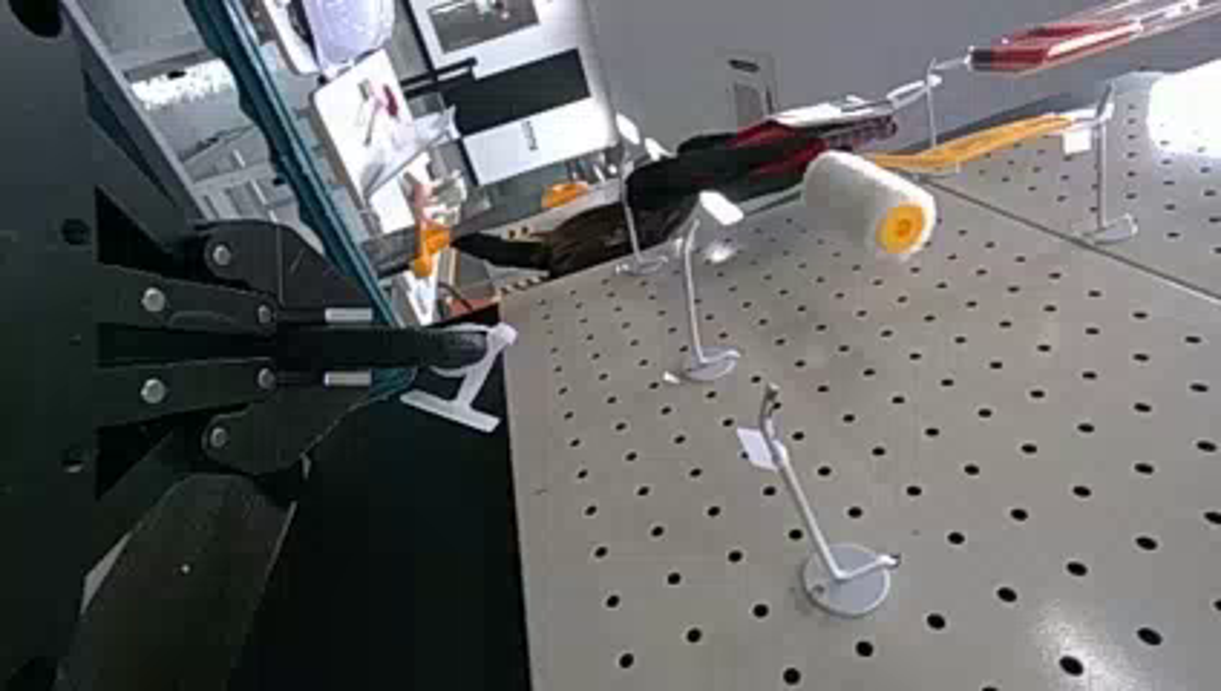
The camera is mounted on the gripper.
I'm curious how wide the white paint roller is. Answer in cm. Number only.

4

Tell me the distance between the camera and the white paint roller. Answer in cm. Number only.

29

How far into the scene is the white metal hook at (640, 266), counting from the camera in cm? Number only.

55

